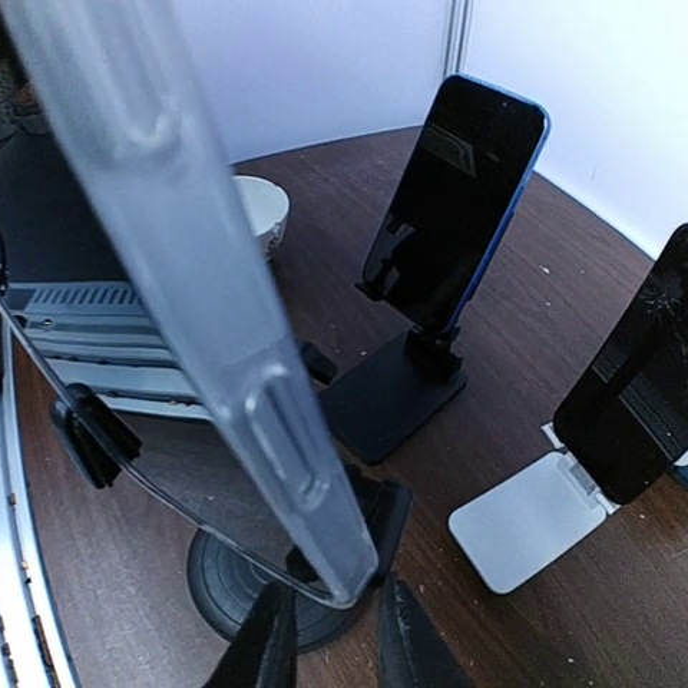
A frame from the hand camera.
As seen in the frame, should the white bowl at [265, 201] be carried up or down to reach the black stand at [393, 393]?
down
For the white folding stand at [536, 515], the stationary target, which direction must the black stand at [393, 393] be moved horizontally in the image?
right
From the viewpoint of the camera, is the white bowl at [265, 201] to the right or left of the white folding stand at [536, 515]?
left
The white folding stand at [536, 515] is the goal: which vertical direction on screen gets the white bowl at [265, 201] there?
down
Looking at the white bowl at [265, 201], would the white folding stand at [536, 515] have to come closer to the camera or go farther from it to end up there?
farther
